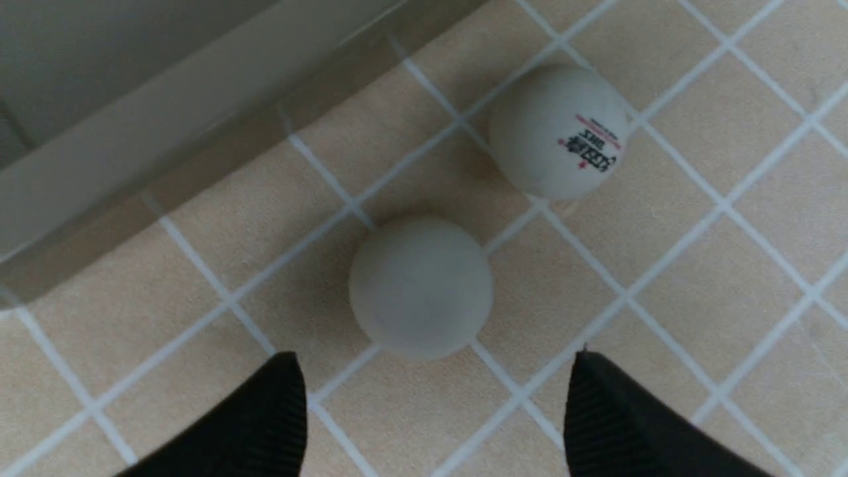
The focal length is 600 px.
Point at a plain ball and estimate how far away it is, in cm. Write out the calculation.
Position in the image: (422, 295)
Endpoints: (349, 287), (492, 287)
Apparent span = 492 - 349 = 143 px
True span ~ 4.0 cm
Distance = focal length * true span / apparent span = 600 * 4.0 / 143 = 16.8 cm
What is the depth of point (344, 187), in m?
0.199
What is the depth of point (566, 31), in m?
0.228
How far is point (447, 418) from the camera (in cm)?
18.1
